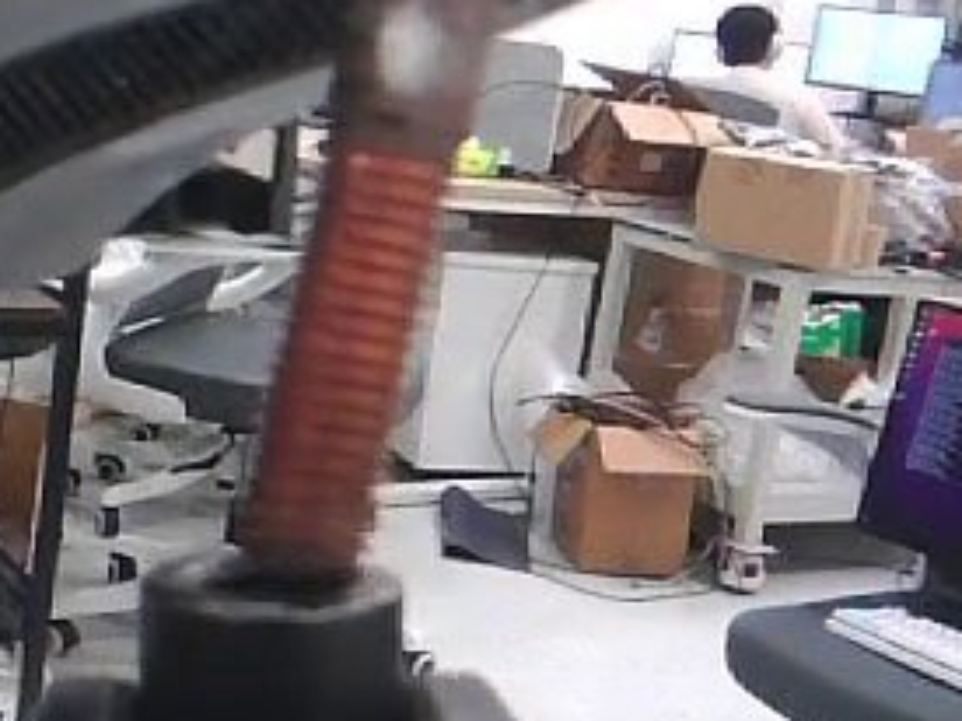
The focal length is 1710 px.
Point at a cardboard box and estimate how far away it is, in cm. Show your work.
Position in the image: (638, 148)
Endpoints: (645, 106), (645, 194)
Size in pixels = 194 - 106 = 88 px
Physical size ≈ 19.0 cm
Depth = focal length * physical size / size in pixels = 1710 * 19.0 / 88 = 369.2 cm
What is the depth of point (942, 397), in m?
2.12
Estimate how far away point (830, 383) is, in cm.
368.2
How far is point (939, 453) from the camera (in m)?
2.12
